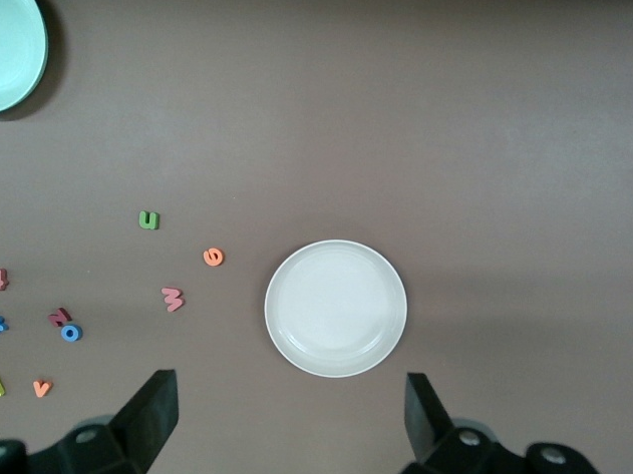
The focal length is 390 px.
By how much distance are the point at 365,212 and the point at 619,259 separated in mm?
372

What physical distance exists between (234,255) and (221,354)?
0.498ft

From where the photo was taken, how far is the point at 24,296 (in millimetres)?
572

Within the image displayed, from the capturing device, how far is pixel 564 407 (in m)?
0.57

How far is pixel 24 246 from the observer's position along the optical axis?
0.56m

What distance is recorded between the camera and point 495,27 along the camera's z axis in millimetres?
515

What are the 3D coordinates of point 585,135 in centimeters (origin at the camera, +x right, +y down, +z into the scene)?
(37.2, -14.0, 52.8)

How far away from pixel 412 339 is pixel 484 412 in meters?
0.16

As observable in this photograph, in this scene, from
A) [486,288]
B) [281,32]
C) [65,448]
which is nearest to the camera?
[65,448]

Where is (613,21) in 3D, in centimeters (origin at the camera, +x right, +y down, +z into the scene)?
(39.5, -28.7, 51.1)

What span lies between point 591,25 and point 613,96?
99 mm

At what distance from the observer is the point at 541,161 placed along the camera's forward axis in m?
0.53

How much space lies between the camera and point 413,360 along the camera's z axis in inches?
22.47

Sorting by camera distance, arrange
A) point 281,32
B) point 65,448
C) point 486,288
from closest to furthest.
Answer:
point 65,448, point 281,32, point 486,288

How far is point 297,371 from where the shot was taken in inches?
22.73

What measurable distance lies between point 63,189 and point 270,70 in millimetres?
338

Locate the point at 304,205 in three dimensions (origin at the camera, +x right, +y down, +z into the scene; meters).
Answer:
(-0.017, -0.044, 0.548)

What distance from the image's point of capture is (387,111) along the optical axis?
53.1 cm

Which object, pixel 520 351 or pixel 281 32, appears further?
pixel 520 351

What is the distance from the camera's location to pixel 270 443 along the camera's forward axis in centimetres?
59.2

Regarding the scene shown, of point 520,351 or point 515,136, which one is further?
point 520,351

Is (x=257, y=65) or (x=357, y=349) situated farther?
(x=357, y=349)

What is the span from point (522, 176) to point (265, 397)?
0.49 metres
